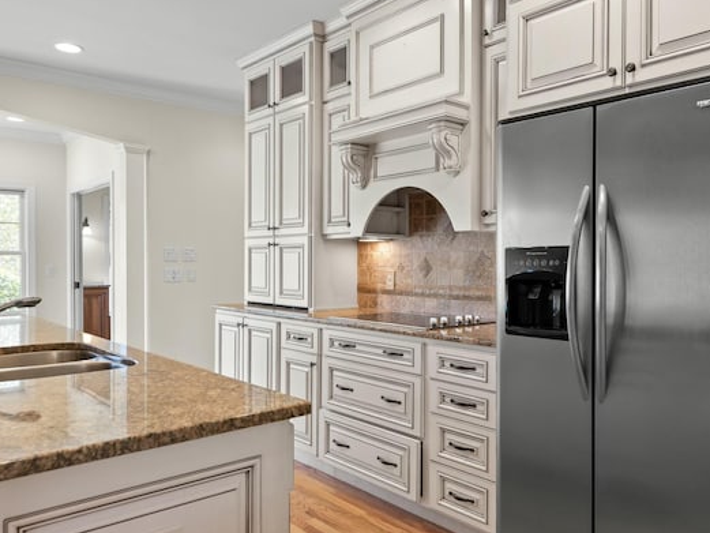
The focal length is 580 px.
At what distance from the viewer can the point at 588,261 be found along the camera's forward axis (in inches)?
69.5

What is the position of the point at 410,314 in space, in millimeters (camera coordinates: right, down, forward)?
(324, 276, 3373)

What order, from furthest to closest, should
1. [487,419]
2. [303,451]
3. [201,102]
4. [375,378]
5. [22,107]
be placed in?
[201,102], [22,107], [303,451], [375,378], [487,419]

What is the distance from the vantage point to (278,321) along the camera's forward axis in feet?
11.7

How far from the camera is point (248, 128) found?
408 cm

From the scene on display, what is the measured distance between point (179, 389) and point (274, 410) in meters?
0.31

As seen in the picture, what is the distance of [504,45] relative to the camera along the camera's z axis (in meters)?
2.52

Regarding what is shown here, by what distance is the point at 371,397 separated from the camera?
291 centimetres

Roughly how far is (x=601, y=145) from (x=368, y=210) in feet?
5.32

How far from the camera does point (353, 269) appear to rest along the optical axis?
3.76 metres

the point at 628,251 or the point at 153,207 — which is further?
the point at 153,207

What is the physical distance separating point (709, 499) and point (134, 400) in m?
1.48

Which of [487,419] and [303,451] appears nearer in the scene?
[487,419]

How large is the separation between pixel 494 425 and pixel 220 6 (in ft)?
8.58

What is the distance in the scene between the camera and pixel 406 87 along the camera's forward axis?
2.93 m

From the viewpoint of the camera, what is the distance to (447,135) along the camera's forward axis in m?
2.61

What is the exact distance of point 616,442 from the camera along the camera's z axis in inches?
68.2

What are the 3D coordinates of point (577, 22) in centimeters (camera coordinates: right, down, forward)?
(75, -82, 194)

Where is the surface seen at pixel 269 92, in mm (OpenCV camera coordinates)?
(-572, -1165, 3898)

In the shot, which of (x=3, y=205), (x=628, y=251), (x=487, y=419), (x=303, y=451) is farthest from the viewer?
(x=3, y=205)

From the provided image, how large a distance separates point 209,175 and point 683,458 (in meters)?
4.44

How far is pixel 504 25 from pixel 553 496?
1.92 m

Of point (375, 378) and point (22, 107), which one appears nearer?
point (375, 378)
